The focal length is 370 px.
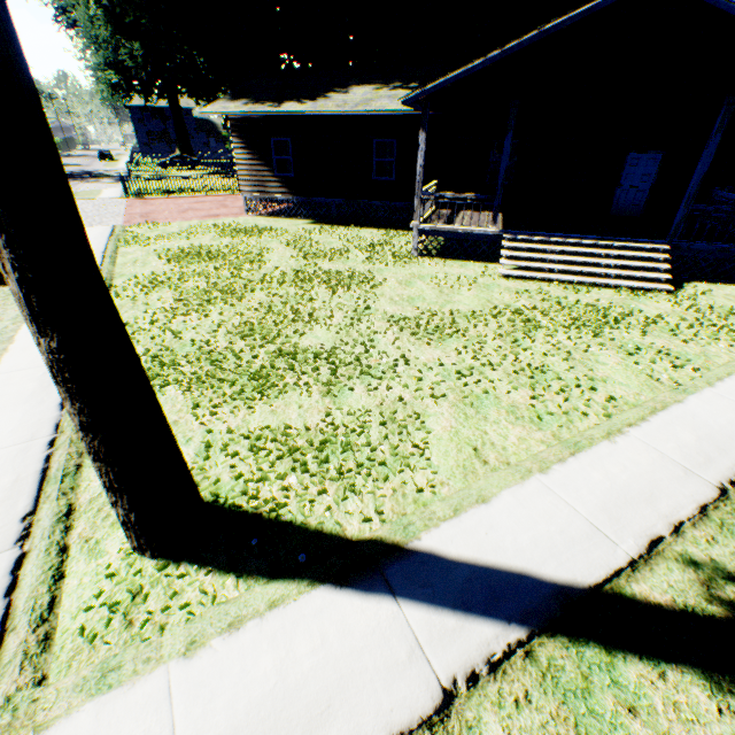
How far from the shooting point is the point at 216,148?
70.9m

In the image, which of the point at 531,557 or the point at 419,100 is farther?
the point at 419,100

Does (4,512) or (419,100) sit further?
(419,100)

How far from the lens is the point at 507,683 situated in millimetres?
2723

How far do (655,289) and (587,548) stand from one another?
958 centimetres

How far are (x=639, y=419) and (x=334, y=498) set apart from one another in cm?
452

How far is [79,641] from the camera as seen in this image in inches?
119

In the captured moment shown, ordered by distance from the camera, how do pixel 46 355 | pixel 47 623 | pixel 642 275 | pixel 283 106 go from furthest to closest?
pixel 283 106
pixel 642 275
pixel 47 623
pixel 46 355

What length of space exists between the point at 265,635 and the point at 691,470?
514 centimetres

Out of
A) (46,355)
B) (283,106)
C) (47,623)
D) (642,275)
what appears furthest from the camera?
(283,106)

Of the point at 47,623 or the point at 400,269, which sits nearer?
the point at 47,623

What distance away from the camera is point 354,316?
8531mm

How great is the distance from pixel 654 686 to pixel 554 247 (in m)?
11.0

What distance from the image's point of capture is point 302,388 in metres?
6.03

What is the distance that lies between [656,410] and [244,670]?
6.15m

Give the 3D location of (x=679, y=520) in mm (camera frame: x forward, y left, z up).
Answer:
(3918, -3324, -1635)

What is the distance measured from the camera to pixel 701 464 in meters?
4.61

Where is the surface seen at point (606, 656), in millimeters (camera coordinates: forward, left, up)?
(2873, -1872, -2258)

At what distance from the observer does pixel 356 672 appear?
9.12 ft

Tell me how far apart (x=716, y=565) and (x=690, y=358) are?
502cm

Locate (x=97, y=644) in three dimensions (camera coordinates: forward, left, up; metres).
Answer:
(3.00, 2.20, -2.26)

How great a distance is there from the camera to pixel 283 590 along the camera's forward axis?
129 inches

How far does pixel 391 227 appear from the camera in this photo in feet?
56.4
